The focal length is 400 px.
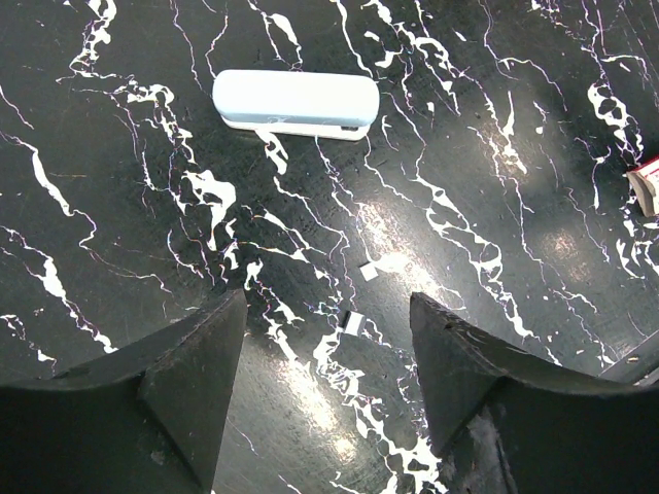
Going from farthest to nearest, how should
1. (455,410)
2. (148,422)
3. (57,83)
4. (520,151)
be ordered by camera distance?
(520,151)
(57,83)
(455,410)
(148,422)

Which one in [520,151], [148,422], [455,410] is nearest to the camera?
[148,422]

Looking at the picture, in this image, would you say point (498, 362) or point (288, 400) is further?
point (288, 400)

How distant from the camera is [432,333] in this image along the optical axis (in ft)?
0.387

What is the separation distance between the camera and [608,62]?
32.0 centimetres

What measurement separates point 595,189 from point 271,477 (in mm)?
339

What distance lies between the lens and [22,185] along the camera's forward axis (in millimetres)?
271

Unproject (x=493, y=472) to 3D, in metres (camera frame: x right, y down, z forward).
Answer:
(0.031, 0.042, 0.076)

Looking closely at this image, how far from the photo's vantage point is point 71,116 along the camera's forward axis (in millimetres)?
273

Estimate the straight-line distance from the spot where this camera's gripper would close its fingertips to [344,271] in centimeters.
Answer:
15.0

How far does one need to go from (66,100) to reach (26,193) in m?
0.070

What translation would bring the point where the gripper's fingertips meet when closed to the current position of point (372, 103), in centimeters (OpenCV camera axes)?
(2.8, -11.1, 10.0)

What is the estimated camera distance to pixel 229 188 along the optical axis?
287mm

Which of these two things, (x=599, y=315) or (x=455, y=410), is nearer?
(x=455, y=410)

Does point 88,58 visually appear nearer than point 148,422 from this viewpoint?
No

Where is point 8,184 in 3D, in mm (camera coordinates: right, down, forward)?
(-219, -45, 270)

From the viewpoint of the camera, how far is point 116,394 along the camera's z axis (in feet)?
0.201

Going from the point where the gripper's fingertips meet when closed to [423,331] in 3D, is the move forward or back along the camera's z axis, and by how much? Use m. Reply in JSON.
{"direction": "back", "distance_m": 0.020}

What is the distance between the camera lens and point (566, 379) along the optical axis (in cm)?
7.2

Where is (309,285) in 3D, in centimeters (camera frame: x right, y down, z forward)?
(-1.6, 2.6, 29.6)

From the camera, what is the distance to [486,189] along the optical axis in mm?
311

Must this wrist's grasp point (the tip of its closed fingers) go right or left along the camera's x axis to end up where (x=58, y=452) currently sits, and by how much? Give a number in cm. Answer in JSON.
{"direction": "left", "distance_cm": 3.5}

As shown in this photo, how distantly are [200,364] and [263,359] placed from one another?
20.1cm

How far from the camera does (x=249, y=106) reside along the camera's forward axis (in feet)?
0.816

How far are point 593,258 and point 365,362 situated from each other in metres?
0.205

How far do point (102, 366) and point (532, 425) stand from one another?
77 mm

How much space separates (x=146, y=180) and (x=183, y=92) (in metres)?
0.068
